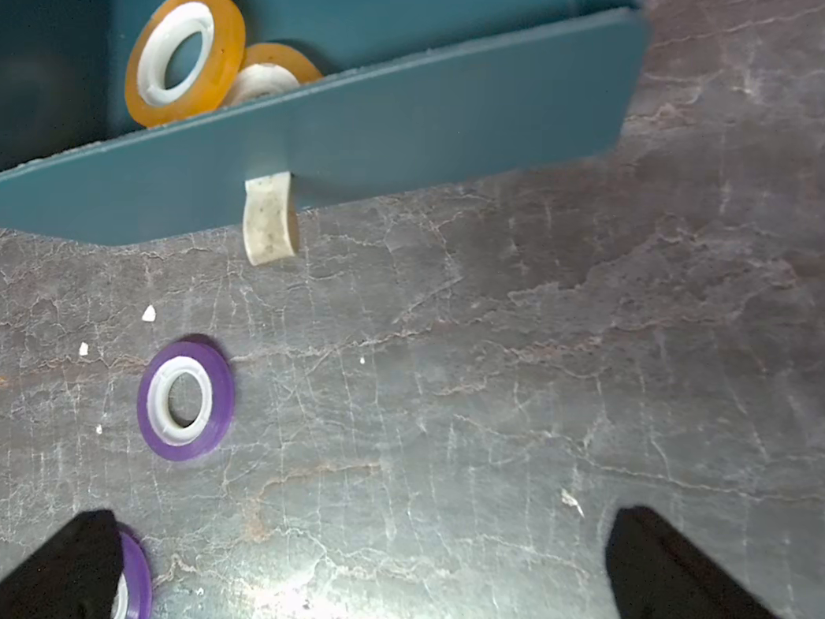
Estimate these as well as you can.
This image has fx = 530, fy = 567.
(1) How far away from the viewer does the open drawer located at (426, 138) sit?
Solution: 129 mm
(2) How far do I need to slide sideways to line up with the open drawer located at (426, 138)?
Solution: 16 mm to the right
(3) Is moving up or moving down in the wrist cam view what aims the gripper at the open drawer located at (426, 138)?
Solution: up
